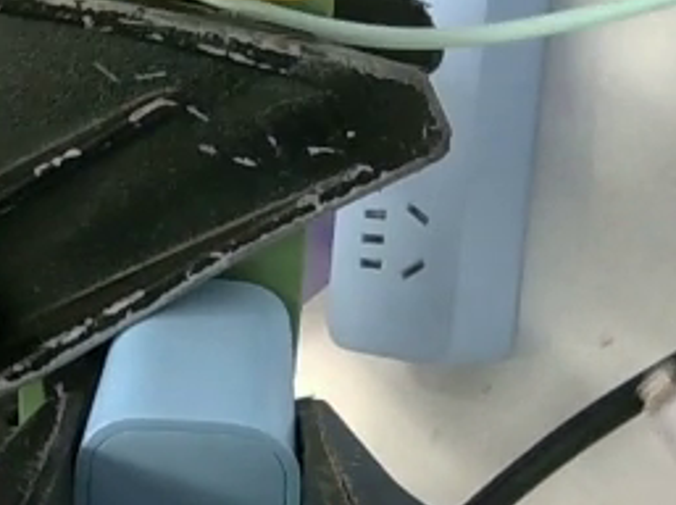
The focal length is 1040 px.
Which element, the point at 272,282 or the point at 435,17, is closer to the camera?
the point at 272,282

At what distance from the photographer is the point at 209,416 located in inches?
4.83

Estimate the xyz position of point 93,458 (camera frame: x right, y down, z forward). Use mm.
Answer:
(-29, 25, 121)

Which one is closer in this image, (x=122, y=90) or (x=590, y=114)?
(x=122, y=90)

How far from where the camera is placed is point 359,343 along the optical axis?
27.1cm

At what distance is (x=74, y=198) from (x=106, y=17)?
0.026 m

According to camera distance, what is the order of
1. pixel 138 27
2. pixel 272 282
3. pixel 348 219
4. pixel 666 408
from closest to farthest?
pixel 138 27
pixel 272 282
pixel 666 408
pixel 348 219

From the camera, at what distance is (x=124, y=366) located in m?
0.133

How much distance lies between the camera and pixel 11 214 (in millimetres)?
141

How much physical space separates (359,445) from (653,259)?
0.143 meters

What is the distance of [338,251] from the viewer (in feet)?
0.914

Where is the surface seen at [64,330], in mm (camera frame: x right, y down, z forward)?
(-39, 11, 144)

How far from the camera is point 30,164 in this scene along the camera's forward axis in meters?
0.137

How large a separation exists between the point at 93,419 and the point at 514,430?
0.164 meters

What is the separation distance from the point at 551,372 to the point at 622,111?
0.212 ft

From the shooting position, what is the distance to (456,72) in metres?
0.256

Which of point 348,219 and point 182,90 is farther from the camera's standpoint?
point 348,219

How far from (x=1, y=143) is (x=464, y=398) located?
17.3 centimetres

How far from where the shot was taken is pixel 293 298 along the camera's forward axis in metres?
0.160

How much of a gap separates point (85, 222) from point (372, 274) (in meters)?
0.135

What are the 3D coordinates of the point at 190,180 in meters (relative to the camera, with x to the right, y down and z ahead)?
(-0.020, -0.010, 0.141)

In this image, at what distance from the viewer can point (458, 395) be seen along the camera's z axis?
28.3cm

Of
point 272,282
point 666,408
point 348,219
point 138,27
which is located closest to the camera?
point 138,27
